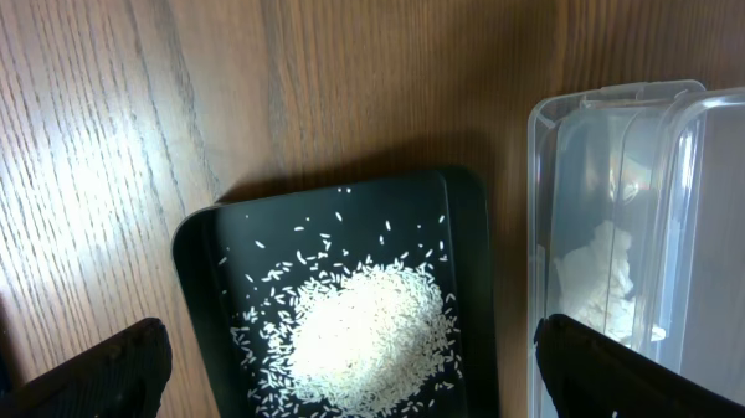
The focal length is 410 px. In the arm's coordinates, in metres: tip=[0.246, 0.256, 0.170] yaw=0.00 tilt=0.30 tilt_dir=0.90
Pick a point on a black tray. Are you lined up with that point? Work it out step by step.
Black tray: pixel (406, 200)
Spot straight below the gripper: (298, 186)
Gap right in the picture ≈ 0.074 m
Gap up in the picture ≈ -0.011 m
Picture right, in the arm's axes = (cos(yaw), sin(yaw)) = (cos(0.00), sin(0.00)) = (1.000, 0.000)
Picture up, in the arm's axes = (-sin(yaw), cos(yaw)) = (0.000, 1.000)
Move = gap right * picture right + gap up * picture up = 0.074 * (1.000, 0.000) + (-0.011) * (0.000, 1.000) = (0.074, -0.011) m
Target = tip + move = (0.246, 0.256) + (0.074, -0.011) = (0.320, 0.245) m
Distance to move = sqrt(0.074^2 + (-0.011)^2) = 0.075 m
Lined up (within 0.02 m)? 0.075 >= 0.02, so no
